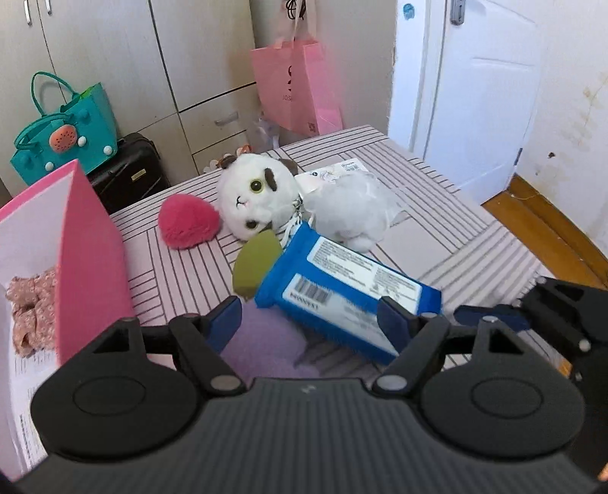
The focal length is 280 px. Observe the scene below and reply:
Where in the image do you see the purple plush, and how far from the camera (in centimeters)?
(266, 342), 16.6 centimeters

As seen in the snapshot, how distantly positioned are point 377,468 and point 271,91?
0.907 m

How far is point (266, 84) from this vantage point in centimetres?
79.2

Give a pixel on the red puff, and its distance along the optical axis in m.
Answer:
(188, 220), 0.246 m

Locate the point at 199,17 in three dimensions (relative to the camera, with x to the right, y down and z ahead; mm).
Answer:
(-357, -724, 683)

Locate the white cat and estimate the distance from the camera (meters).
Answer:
(258,194), 0.224 meters

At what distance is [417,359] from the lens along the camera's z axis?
7.1 centimetres

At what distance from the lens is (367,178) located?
0.824ft

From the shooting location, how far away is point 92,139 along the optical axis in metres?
0.565

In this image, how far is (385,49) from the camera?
1.563 feet

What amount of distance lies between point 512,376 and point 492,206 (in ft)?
4.809

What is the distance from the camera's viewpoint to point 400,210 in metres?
0.287

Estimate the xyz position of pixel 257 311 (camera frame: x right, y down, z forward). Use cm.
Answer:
(-3.2, 4.9, 17.8)

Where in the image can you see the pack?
(350,293)

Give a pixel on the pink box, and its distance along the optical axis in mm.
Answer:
[91, 262], 165 mm

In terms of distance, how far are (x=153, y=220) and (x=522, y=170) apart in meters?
1.577

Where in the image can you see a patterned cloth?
(32,312)

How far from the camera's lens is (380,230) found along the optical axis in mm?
241

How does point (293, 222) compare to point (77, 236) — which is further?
point (293, 222)

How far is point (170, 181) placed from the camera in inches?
39.96

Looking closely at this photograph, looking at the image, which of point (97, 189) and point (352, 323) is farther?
point (97, 189)

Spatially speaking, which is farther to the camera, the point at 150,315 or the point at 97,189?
the point at 97,189

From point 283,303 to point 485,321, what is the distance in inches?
4.84
